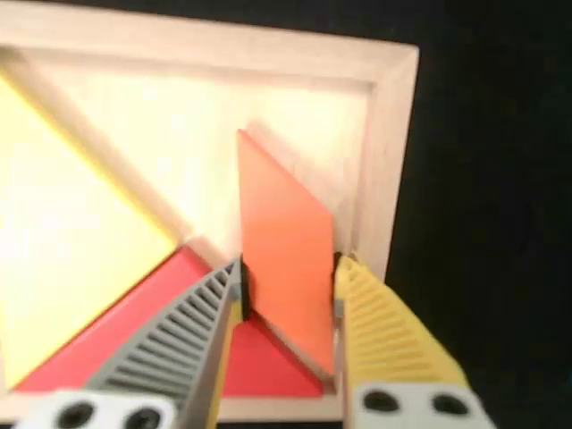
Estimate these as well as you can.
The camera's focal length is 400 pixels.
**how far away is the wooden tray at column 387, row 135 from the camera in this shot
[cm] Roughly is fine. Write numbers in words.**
thirteen centimetres

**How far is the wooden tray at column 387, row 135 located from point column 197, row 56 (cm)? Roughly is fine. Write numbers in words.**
six centimetres

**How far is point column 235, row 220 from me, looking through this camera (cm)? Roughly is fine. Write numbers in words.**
fourteen centimetres

